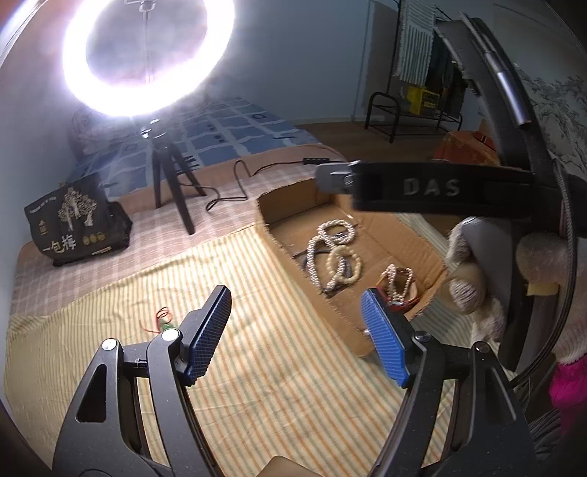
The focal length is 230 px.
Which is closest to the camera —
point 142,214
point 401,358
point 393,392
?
point 401,358

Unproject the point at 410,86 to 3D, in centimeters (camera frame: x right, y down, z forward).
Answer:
(110.2, -136.7, 160.0)

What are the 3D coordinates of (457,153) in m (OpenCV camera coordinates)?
(1.148, -0.544, 1.216)

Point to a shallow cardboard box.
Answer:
(330,312)

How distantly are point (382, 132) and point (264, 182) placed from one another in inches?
67.75

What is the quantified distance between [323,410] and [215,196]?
41.8 centimetres

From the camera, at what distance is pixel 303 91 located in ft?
5.333

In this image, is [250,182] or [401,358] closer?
[401,358]

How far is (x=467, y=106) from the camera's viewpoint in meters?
2.043

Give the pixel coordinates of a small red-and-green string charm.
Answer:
(163, 319)

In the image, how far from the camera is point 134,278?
0.924ft

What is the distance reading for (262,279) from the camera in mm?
306

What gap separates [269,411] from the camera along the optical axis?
18.2 centimetres

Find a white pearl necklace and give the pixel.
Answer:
(332, 235)

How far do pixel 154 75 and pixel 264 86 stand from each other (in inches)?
59.53

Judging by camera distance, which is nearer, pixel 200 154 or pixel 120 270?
pixel 120 270

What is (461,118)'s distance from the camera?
201.8cm

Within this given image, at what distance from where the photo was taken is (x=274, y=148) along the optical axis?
646mm

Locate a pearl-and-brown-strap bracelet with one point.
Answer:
(398, 281)

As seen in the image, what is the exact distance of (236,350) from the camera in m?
0.231

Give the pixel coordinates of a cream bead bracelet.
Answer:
(343,266)

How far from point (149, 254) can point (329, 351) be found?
31.2 centimetres
